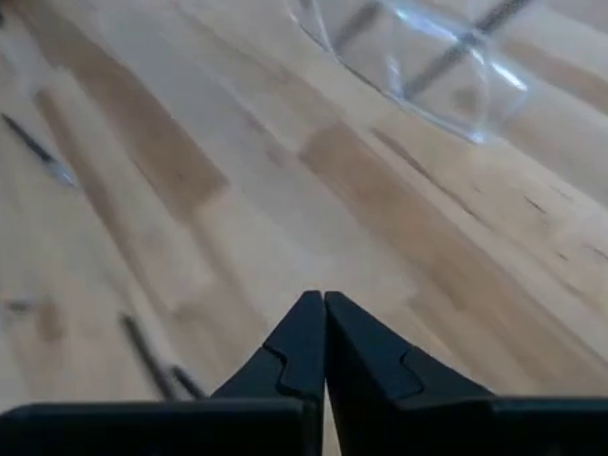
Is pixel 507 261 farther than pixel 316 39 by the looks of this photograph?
No

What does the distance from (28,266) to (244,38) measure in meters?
0.237

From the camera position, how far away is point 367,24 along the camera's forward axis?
31.4cm

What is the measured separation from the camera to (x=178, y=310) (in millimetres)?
263

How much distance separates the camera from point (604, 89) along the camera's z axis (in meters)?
0.247

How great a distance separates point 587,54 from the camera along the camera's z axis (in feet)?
0.847

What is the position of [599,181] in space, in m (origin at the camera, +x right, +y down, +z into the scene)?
(0.150, -0.024, 0.228)

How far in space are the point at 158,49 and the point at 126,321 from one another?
23.3 centimetres

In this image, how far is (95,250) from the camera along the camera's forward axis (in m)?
0.299

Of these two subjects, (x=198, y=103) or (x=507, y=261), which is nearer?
(x=507, y=261)

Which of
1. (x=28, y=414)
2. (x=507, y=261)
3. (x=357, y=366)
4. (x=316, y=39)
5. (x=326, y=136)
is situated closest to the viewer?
(x=28, y=414)

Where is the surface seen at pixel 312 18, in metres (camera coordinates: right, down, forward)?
(0.006, -0.158, 0.332)

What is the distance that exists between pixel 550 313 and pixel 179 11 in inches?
14.36

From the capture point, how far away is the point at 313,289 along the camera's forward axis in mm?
246

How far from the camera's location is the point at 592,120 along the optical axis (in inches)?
9.52

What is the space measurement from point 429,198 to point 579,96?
0.101 meters

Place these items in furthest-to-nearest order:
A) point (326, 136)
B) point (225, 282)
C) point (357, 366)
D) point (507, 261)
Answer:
point (326, 136)
point (225, 282)
point (507, 261)
point (357, 366)

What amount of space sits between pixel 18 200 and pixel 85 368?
16.4 centimetres

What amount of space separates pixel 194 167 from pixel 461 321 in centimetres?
19.7

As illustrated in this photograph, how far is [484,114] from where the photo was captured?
0.856 feet

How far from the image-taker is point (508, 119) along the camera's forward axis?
255mm

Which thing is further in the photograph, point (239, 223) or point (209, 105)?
point (209, 105)

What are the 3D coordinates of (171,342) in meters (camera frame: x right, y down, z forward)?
(-0.079, 0.068, 0.256)
